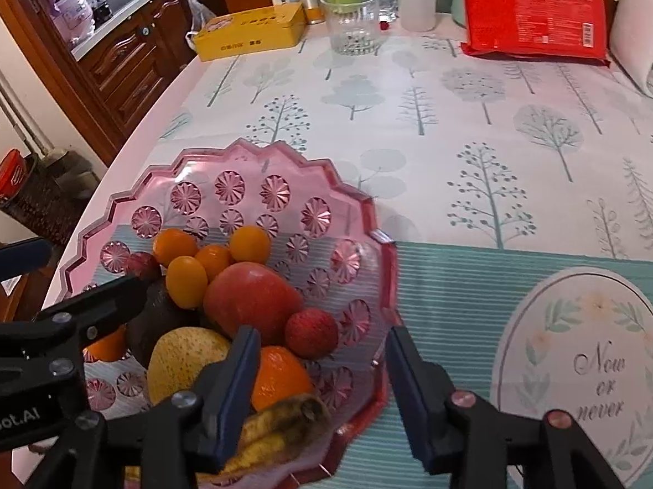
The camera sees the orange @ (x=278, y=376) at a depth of 17.1 cm.
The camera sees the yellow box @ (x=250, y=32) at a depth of 45.9 cm.
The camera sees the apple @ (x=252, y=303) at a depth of 19.9 cm.
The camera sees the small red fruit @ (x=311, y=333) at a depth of 18.9 cm.
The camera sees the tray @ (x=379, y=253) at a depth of 19.4 cm.
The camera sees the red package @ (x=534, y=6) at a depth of 31.6 cm.
